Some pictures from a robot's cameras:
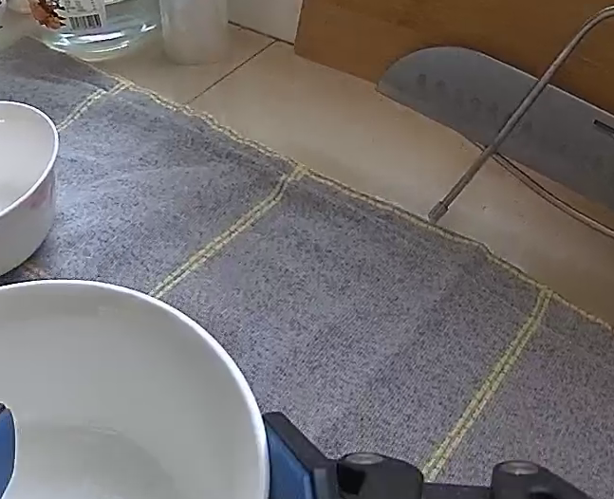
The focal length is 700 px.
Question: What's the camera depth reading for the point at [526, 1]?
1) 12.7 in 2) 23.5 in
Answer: 1)

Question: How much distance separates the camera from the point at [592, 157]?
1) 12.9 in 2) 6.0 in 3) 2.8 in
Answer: 1)

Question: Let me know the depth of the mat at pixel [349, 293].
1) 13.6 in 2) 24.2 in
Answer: 1)

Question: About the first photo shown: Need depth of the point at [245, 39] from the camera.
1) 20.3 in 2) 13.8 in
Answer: 1)

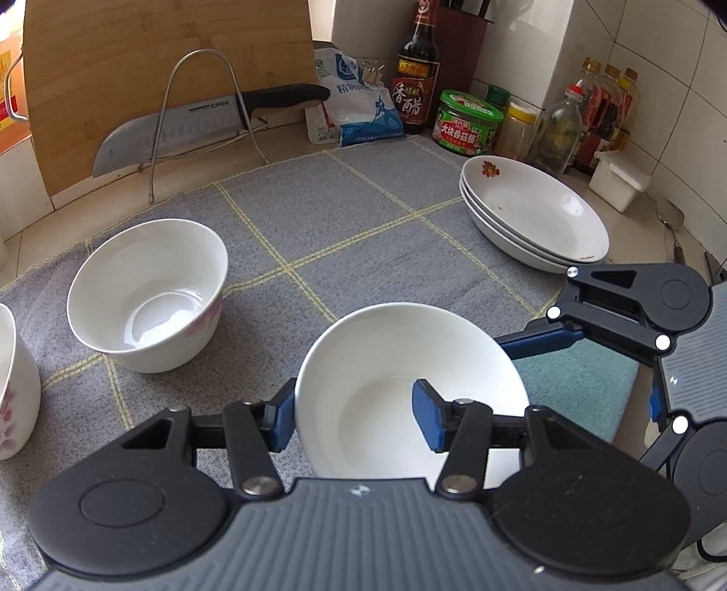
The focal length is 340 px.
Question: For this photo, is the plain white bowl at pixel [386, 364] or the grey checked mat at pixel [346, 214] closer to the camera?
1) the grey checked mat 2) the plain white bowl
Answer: 2)

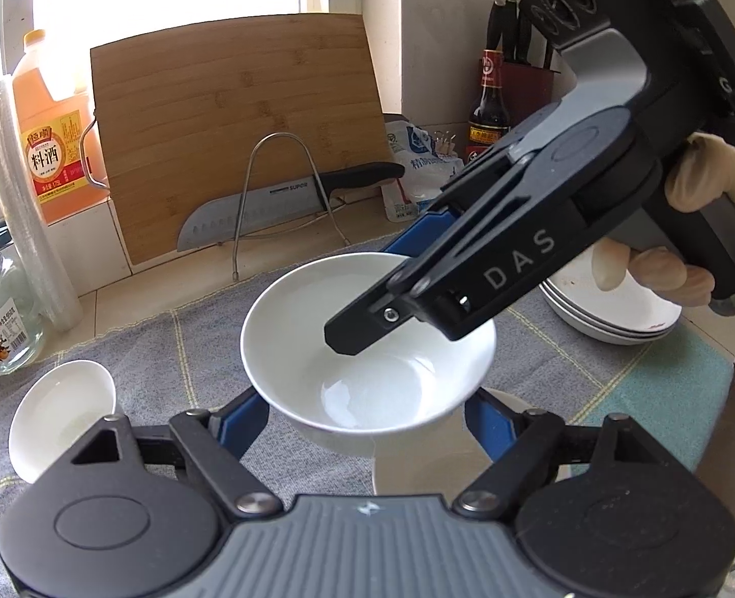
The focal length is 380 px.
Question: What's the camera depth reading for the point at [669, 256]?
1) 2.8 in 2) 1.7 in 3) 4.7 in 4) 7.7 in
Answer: 3)

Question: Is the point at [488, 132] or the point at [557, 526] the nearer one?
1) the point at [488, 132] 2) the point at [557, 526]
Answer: 2)

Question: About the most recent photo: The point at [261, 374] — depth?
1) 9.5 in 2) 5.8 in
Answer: 2)

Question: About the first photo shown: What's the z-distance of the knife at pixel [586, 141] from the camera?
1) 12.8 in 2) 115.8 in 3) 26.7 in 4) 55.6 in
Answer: 1)

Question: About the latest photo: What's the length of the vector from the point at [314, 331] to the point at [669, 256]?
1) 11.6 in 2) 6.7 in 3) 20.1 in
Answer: 2)

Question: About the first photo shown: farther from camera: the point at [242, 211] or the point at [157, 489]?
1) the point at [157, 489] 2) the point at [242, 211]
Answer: 2)

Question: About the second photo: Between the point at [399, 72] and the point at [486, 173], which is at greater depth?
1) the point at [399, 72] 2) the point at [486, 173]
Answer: 1)

